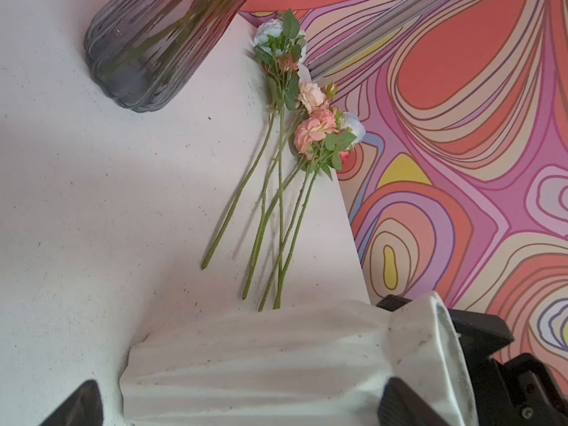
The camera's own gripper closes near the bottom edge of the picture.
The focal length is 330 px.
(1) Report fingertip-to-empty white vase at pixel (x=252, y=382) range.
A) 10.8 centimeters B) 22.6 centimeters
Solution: A
